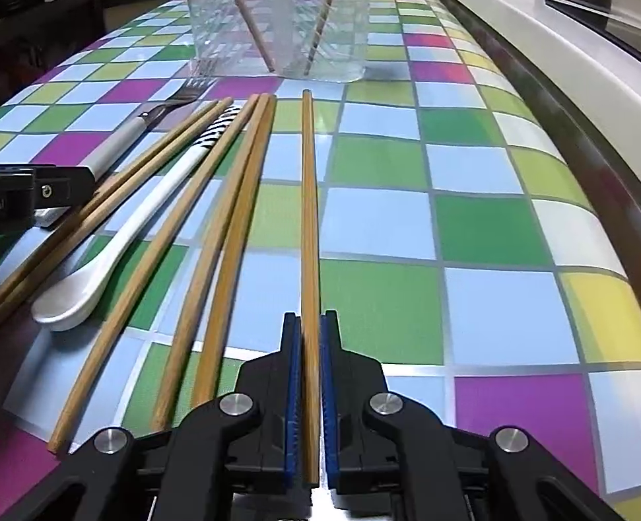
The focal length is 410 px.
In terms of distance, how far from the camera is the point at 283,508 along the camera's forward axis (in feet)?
0.316

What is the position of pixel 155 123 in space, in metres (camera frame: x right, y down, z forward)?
(-0.112, -0.092, 0.247)

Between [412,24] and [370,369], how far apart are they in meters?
0.449

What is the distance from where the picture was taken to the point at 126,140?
8.65 inches

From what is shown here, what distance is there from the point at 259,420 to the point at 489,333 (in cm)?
9.0

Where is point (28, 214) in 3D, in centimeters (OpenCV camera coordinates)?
(-9.6, -1.3, 10.7)

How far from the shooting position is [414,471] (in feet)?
0.207

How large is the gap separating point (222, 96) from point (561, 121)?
0.260 m

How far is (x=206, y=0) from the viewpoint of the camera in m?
0.264

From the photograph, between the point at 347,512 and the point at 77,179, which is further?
the point at 77,179

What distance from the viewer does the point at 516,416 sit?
111mm

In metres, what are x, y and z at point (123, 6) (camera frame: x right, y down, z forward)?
(-0.496, -0.630, 0.784)

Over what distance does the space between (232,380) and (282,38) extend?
0.258m

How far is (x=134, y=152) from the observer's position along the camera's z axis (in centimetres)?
22.1

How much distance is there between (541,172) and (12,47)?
3.236 feet

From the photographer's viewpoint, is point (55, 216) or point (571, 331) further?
point (55, 216)

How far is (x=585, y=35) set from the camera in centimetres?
27.9

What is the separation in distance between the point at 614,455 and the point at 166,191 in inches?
8.50

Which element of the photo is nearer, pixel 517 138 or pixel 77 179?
pixel 77 179

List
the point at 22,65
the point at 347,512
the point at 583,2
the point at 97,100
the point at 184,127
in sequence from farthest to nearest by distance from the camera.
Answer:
1. the point at 22,65
2. the point at 583,2
3. the point at 97,100
4. the point at 184,127
5. the point at 347,512

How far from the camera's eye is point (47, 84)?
0.313 m

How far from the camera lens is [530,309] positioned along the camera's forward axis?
0.138m

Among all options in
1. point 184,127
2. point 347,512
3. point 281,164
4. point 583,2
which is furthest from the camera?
point 583,2
